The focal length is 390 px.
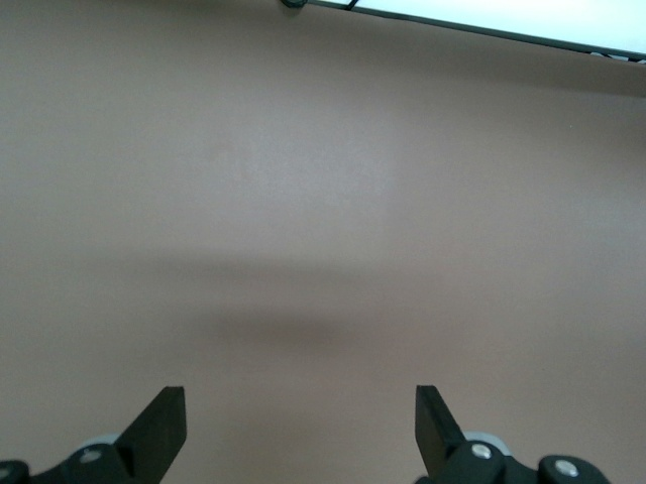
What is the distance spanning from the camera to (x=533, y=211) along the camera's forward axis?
1.823 feet

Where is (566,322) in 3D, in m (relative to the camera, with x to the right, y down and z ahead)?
(0.360, 0.114, 0.581)

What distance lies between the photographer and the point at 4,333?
0.497 metres

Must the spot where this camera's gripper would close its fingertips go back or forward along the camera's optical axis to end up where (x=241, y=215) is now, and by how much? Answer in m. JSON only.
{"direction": "forward", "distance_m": 0.348}

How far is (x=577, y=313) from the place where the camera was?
1.907ft

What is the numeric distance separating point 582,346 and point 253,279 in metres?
0.502

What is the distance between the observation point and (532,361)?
58.2 centimetres

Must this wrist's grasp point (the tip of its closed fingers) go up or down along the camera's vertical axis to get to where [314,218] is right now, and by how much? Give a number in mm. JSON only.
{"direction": "up", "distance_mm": 100}

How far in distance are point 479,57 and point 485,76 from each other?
0.025 metres

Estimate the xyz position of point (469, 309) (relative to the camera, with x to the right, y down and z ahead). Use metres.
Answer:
(0.207, 0.090, 0.561)

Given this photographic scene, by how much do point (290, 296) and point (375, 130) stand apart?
251 millimetres

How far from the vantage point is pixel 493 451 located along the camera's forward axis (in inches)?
4.01

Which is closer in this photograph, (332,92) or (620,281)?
(332,92)

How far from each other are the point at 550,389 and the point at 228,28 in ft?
2.242

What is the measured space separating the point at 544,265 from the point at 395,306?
229mm

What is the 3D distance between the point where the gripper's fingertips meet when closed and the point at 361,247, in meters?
0.380

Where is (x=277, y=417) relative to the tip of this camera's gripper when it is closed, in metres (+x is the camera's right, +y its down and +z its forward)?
(-0.059, 0.180, 0.384)

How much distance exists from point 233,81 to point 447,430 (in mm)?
485

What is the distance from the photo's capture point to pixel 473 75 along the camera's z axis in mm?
525

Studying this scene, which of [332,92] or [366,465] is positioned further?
[366,465]

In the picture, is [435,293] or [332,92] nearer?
[332,92]

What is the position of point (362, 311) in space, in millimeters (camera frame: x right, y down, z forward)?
(51, 90, 545)

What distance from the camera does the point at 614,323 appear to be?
0.590 meters

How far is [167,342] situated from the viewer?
1.707ft

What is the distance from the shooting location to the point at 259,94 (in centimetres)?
49.8
